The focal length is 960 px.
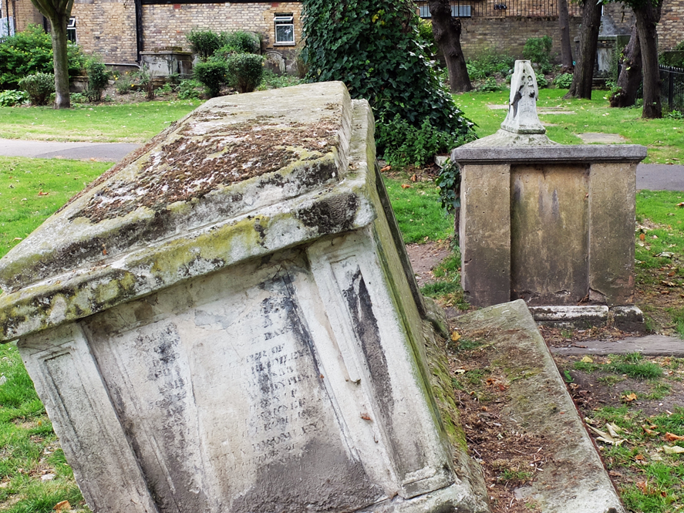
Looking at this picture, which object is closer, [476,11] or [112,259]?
[112,259]

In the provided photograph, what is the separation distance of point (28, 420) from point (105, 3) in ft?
95.9

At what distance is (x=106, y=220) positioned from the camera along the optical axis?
329 centimetres

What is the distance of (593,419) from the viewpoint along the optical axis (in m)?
4.83

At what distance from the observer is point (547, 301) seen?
693 cm

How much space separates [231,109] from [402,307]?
1.64m

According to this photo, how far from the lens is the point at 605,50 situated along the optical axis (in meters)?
31.9

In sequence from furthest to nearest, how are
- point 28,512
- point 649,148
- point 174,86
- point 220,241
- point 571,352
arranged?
point 174,86 → point 649,148 → point 571,352 → point 28,512 → point 220,241

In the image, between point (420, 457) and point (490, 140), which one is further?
point (490, 140)

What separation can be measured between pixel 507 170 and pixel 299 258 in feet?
12.4

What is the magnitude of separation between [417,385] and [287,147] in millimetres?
939

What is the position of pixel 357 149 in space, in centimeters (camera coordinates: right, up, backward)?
(7, 43, -399)

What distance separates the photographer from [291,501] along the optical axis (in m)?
3.42

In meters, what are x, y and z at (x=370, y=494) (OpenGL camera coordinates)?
(0.10, -0.85, -3.37)

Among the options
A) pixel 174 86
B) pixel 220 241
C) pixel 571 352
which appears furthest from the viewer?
pixel 174 86

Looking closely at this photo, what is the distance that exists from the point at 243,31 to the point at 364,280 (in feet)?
97.0

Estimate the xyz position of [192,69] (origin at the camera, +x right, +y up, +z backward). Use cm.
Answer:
(-452, 565, -3046)

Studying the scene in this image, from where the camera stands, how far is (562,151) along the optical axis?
21.7ft

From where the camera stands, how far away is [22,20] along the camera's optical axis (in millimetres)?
33253

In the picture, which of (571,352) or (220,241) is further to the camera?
(571,352)

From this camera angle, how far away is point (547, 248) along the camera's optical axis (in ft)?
22.5

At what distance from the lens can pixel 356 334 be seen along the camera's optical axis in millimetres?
3254

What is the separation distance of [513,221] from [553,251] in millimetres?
360
